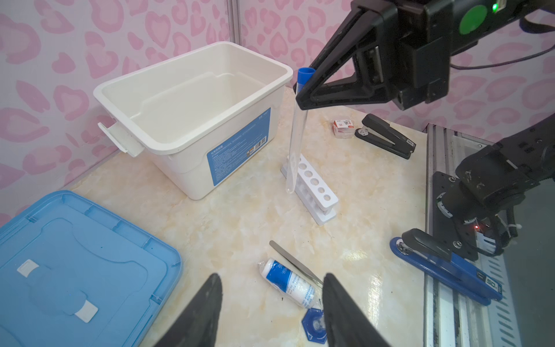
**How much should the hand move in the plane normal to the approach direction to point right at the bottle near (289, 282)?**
Right: 3.3 centimetres; down: 19.1 centimetres

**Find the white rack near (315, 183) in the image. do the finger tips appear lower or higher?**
Lower

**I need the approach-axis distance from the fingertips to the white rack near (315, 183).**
28.5 centimetres

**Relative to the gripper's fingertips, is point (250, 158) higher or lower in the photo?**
Higher

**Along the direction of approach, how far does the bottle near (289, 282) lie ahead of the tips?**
13.7 centimetres

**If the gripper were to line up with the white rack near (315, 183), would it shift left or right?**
Right

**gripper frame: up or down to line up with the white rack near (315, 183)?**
Down

